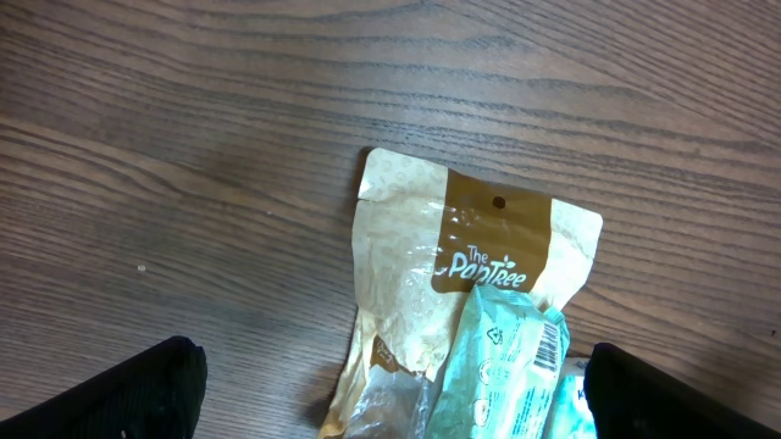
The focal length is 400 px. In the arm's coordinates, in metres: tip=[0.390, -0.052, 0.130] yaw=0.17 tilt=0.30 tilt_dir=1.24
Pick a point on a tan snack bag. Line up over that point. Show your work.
Tan snack bag: at (454, 232)
Going straight down, the gripper lands at: (359, 247)
Error right in the picture ≈ 0.048 m
Error up in the picture ≈ 0.008 m
Picture right, in the arm's axes = (cos(yaw), sin(yaw)) = (cos(0.17), sin(0.17)) = (0.986, 0.169)
Picture up, in the arm's axes = (-sin(yaw), cos(yaw)) = (-0.169, 0.986)
Move = error right * picture right + error up * picture up = 0.048 * (0.986, 0.169) + 0.008 * (-0.169, 0.986) = (0.046, 0.016) m
New position = tip + move = (0.390, -0.052) + (0.046, 0.016) = (0.436, -0.036) m
Distance to move = sqrt(0.046^2 + 0.016^2) = 0.049 m
Lined up before moving (within 0.02 m)? 0.049 >= 0.02, so no
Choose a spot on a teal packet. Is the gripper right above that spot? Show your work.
Teal packet: at (508, 351)
Going straight down, the gripper lands at: (359, 247)
Error right in the picture ≈ 0.073 m
Error up in the picture ≈ -0.051 m
Picture right, in the arm's axes = (cos(yaw), sin(yaw)) = (cos(0.17), sin(0.17)) = (0.986, 0.169)
Picture up, in the arm's axes = (-sin(yaw), cos(yaw)) = (-0.169, 0.986)
Move = error right * picture right + error up * picture up = 0.073 * (0.986, 0.169) + (-0.051) * (-0.169, 0.986) = (0.081, -0.038) m
New position = tip + move = (0.390, -0.052) + (0.081, -0.038) = (0.471, -0.090) m
Distance to move = sqrt(0.081^2 + (-0.038)^2) = 0.089 m
Lined up (within 0.02 m)? 0.089 >= 0.02, so no
